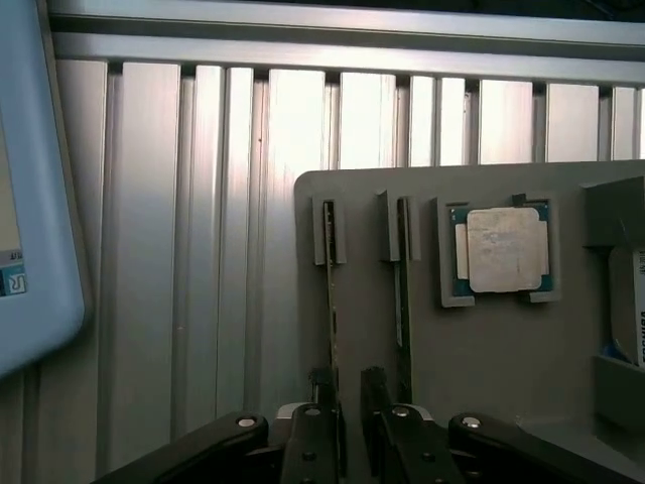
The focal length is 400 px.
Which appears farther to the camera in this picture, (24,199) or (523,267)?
(523,267)

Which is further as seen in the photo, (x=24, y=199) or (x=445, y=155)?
(x=445, y=155)

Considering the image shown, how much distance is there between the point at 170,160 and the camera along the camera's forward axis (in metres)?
0.218

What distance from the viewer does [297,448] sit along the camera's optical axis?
0.089 m

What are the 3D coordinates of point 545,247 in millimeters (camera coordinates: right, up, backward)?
(116, 0, -204)

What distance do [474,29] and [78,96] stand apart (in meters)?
0.225

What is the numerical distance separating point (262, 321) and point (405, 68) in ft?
0.536

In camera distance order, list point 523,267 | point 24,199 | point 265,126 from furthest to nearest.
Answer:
point 265,126 > point 523,267 > point 24,199

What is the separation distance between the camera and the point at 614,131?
22.9 centimetres

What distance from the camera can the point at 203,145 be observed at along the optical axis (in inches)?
8.64

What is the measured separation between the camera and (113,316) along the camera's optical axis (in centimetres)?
21.5

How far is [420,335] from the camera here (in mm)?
213

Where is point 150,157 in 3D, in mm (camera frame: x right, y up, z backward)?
(-94, 49, -217)

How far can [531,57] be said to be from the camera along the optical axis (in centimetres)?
22.7

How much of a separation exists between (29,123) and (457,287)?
22.1cm

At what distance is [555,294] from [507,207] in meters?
0.052

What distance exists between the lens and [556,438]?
0.202 meters

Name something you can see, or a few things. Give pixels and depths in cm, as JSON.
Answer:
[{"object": "ram", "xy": [332, 283], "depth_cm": 20.5}, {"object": "square processor chip", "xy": [499, 251], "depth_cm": 20.2}]
